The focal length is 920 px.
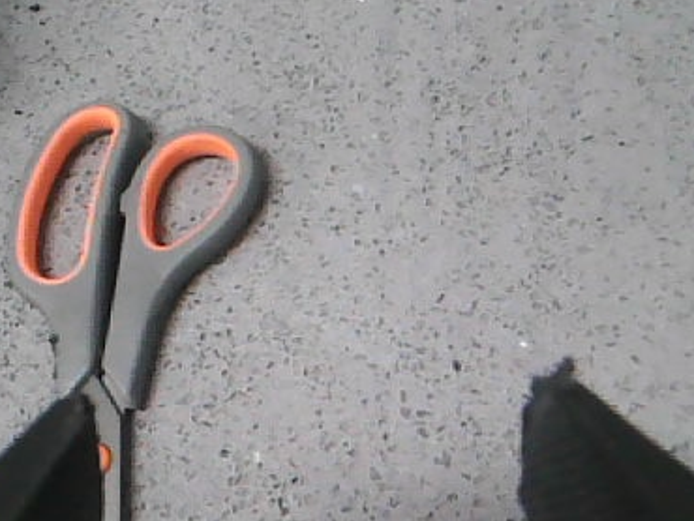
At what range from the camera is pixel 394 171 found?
0.947 feet

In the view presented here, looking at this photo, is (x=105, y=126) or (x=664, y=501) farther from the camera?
(x=105, y=126)

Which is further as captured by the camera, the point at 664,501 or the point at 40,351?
the point at 40,351

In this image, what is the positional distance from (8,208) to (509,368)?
0.17 metres

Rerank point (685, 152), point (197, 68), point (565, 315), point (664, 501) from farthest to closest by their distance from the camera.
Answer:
1. point (197, 68)
2. point (685, 152)
3. point (565, 315)
4. point (664, 501)

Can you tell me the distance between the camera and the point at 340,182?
289mm

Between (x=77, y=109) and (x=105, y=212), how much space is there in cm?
4.4

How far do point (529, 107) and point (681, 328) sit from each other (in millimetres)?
85

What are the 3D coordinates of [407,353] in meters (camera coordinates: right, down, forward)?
(0.017, 0.026, 0.258)

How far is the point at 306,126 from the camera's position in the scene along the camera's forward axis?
30.2 centimetres

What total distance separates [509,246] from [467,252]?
1.2cm

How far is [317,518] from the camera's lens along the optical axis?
23.9 centimetres

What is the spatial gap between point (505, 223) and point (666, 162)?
0.05 m

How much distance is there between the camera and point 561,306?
0.26m

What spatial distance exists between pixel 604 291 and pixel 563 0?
0.11m

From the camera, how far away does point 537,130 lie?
0.951ft

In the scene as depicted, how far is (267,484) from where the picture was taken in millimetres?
245

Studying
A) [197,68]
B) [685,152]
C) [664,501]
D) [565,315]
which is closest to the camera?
[664,501]

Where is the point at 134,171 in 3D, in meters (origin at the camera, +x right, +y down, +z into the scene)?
(-0.069, -0.029, 0.292)

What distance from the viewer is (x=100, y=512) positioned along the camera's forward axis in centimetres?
10.9

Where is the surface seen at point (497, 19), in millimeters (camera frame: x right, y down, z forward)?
(52, -83, 315)

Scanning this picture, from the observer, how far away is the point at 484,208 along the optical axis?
27.8 centimetres
